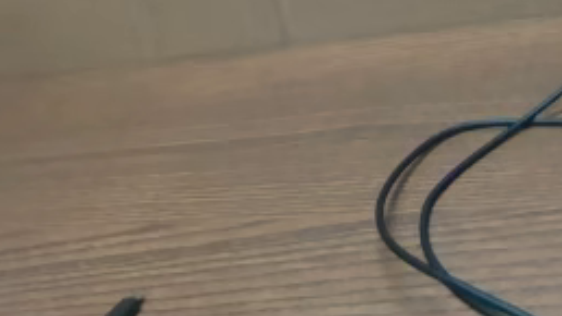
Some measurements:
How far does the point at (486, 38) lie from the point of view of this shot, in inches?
22.8
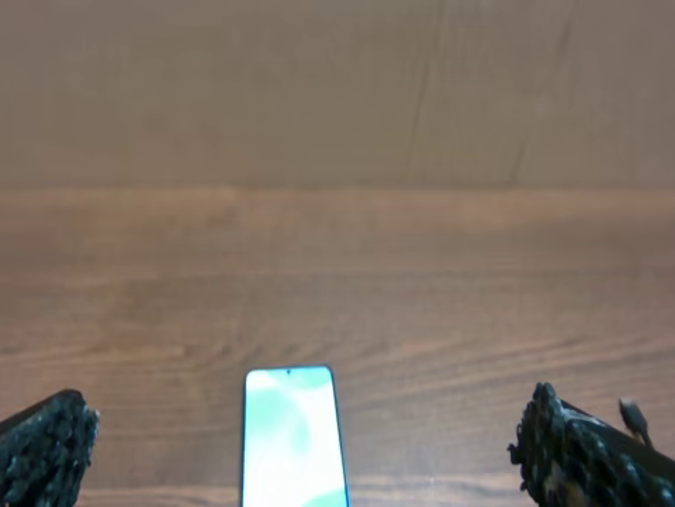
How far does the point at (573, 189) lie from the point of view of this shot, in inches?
25.0
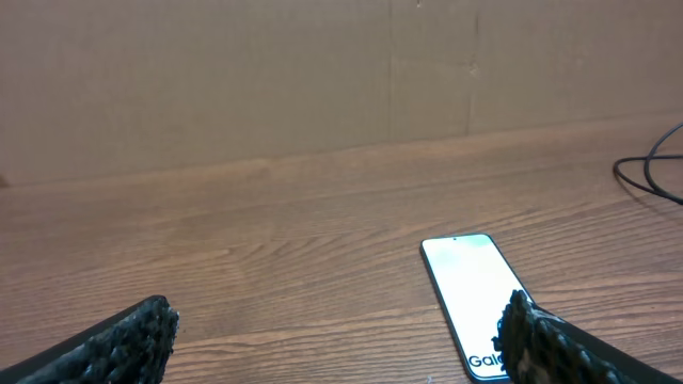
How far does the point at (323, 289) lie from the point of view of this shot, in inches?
13.1
